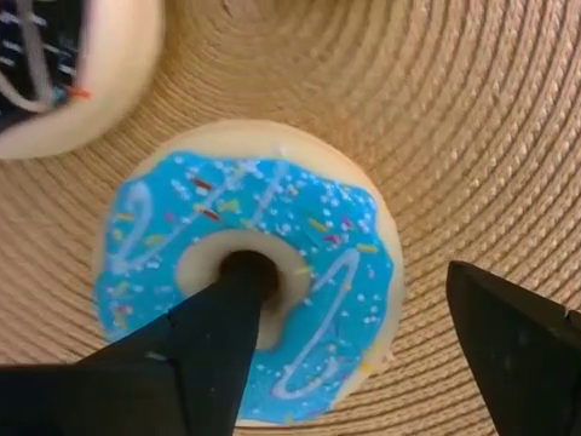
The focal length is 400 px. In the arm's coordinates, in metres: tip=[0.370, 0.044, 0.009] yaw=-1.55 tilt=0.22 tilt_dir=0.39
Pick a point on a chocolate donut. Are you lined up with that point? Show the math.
Chocolate donut: at (13, 73)
Spot straight below the gripper: (364, 283)
Error right in the picture ≈ -0.077 m
Error up in the picture ≈ 0.053 m
Picture right, in the arm's axes = (cos(yaw), sin(yaw)) = (cos(-1.55), sin(-1.55)) = (0.021, -1.000)
Picture up, in the arm's axes = (-sin(yaw), cos(yaw)) = (1.000, 0.021)
Move = error right · picture right + error up · picture up = -0.077 · (0.021, -1.000) + 0.053 · (1.000, 0.021) = (0.051, 0.078) m
Target = tip + move = (0.370, 0.044) + (0.051, 0.078) = (0.421, 0.122) m
Length of the move = √(0.051² + 0.078²) = 0.093 m
Lined up (within 0.02 m)? 0.093 ≥ 0.02, so no
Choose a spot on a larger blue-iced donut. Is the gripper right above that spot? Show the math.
Larger blue-iced donut: at (303, 218)
Spot straight below the gripper: (364, 283)
Error right in the picture ≈ -0.015 m
Error up in the picture ≈ 0.021 m
Picture right, in the arm's axes = (cos(yaw), sin(yaw)) = (cos(-1.55), sin(-1.55)) = (0.021, -1.000)
Picture up, in the arm's axes = (-sin(yaw), cos(yaw)) = (1.000, 0.021)
Move = error right · picture right + error up · picture up = -0.015 · (0.021, -1.000) + 0.021 · (1.000, 0.021) = (0.021, 0.015) m
Target = tip + move = (0.370, 0.044) + (0.021, 0.015) = (0.391, 0.059) m
Length of the move = √(0.021² + 0.015²) = 0.026 m
Lined up (within 0.02 m)? 0.026 ≥ 0.02, so no
